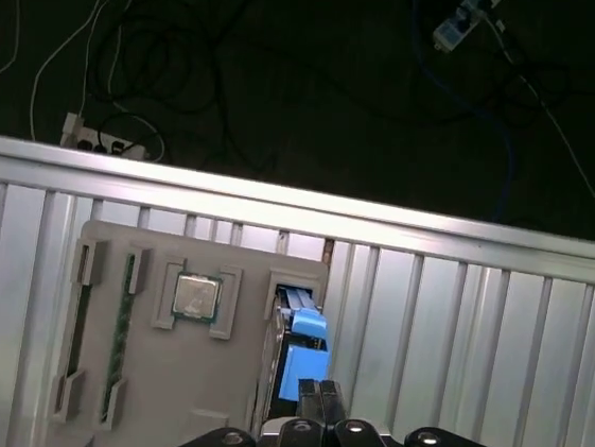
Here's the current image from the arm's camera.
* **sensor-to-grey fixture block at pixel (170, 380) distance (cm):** 34.5
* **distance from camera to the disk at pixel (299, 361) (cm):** 19.9
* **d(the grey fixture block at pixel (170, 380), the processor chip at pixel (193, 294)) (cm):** 7.9
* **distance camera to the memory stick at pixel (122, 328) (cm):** 32.8
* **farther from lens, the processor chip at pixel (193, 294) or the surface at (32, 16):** surface at (32, 16)
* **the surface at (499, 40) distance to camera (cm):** 121.2
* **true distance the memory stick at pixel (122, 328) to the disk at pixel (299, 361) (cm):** 19.1
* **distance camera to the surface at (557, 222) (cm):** 123.3
